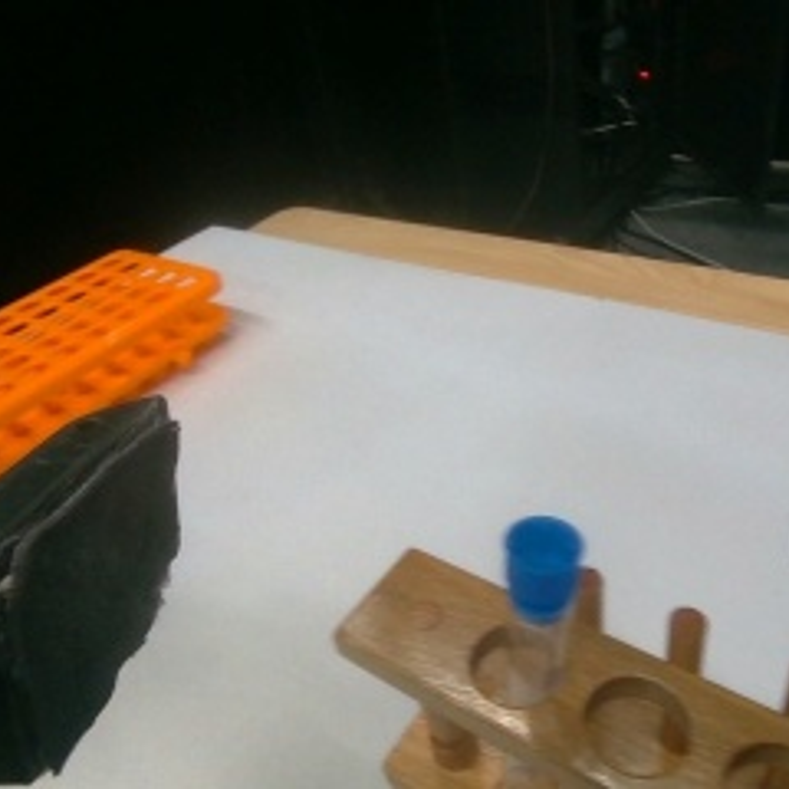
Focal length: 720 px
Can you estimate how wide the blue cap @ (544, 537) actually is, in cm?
1.4 centimeters.
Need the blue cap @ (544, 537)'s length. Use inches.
0.9 inches.
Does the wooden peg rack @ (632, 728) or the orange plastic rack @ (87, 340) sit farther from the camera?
The orange plastic rack.
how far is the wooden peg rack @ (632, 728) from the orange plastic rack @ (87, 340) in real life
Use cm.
37.7 centimeters.
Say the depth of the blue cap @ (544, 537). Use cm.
14.8 centimeters.
